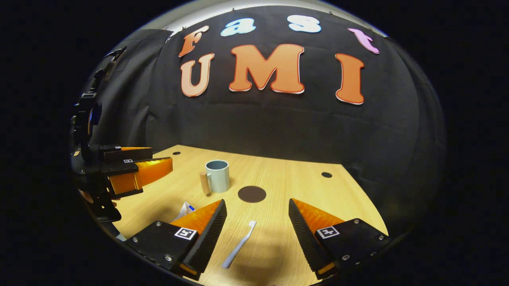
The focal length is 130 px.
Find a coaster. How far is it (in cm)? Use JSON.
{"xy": [251, 194], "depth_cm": 38.2}
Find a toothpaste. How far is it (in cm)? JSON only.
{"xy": [183, 209], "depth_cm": 24.7}
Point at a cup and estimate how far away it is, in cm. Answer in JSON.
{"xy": [217, 175], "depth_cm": 36.0}
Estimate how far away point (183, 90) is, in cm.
65.0
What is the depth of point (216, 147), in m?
0.764
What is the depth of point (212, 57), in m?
0.516
